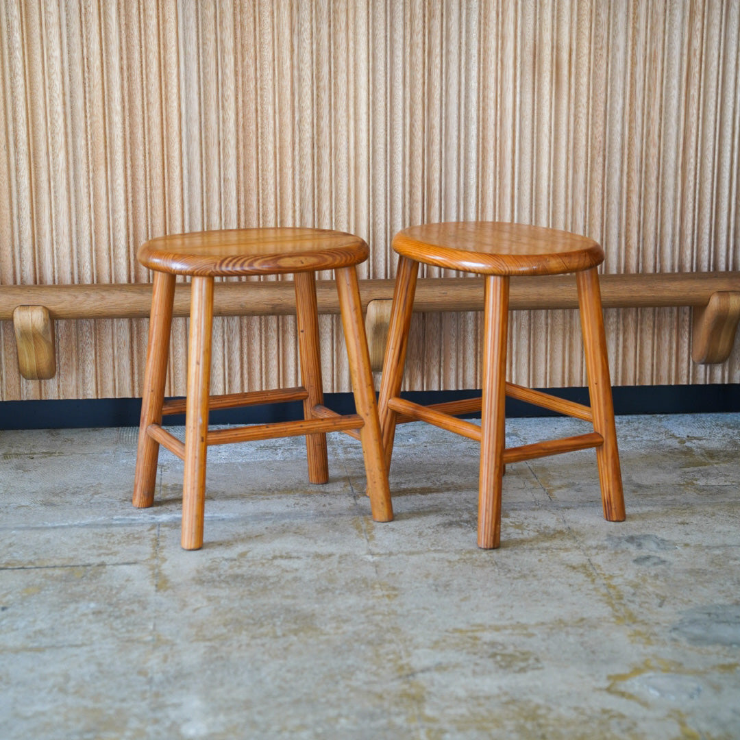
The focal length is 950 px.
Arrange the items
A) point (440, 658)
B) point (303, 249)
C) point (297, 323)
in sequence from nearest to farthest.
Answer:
point (440, 658) → point (303, 249) → point (297, 323)

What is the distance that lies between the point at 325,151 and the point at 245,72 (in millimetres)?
312

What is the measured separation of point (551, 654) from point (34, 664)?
2.88 feet

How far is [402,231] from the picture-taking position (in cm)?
223

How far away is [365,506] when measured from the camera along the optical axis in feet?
7.55

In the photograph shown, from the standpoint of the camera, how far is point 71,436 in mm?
2863

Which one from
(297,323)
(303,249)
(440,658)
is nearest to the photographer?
(440,658)

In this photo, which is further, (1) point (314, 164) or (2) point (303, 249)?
(1) point (314, 164)

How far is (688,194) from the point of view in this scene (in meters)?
2.90

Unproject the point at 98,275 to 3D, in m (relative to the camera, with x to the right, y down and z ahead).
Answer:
(-0.80, -0.28, 2.79)

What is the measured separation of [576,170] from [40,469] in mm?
1759

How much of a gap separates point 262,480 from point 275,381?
20.3 inches

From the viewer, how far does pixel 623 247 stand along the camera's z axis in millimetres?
2912

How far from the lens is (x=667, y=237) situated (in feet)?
9.58

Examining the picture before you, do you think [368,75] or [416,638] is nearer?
[416,638]

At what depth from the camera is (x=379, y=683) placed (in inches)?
61.1

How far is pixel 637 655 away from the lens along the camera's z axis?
5.36 ft

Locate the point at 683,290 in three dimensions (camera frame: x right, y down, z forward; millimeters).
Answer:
(919, -234, 2789)

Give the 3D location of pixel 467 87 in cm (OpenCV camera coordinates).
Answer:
(28, -82, 277)

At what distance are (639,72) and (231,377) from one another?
152cm

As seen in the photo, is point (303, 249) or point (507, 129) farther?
point (507, 129)

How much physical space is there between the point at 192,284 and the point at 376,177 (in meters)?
1.01

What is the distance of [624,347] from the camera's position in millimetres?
3002
